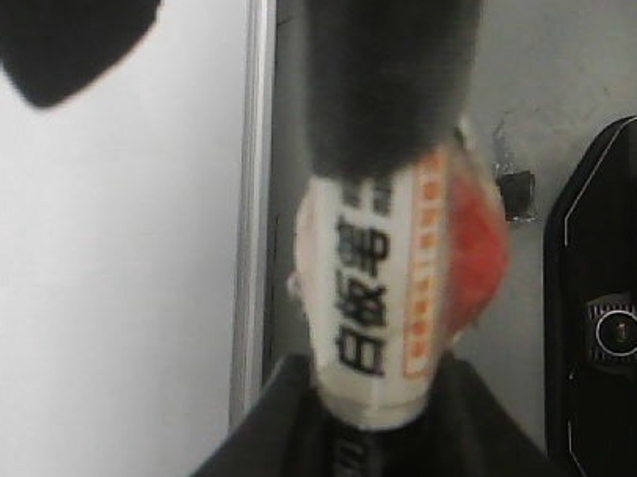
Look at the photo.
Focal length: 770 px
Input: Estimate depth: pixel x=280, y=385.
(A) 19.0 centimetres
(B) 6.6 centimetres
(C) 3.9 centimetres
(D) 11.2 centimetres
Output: D
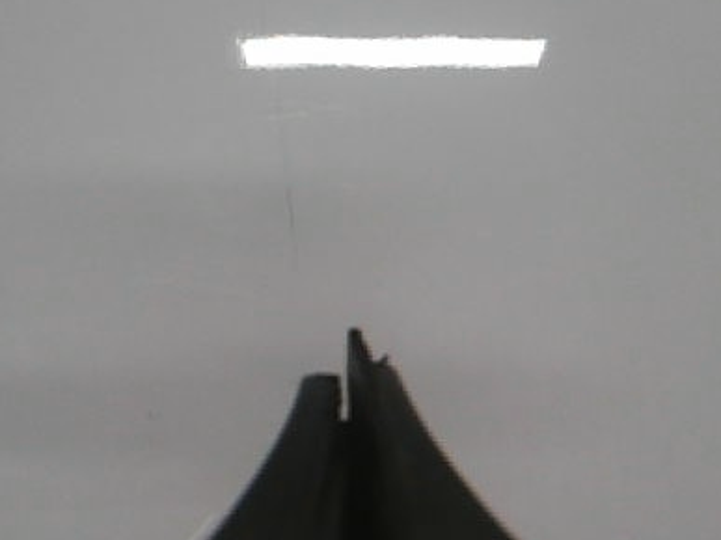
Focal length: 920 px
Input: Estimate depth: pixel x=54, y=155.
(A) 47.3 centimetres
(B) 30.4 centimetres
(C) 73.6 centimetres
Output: B
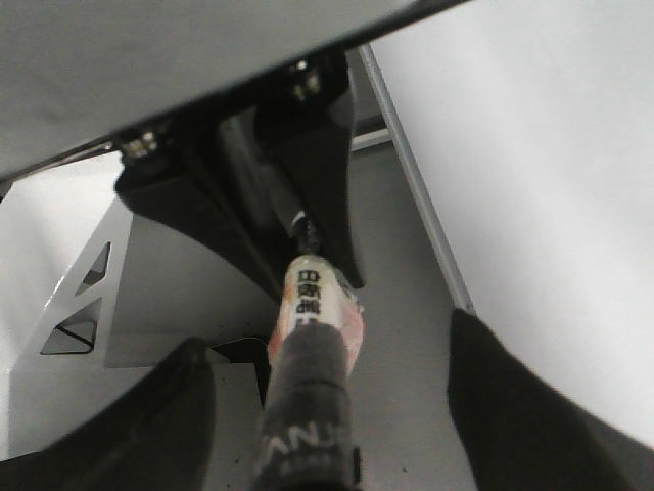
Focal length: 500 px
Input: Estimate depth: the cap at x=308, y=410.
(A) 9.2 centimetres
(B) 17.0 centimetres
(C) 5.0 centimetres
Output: A
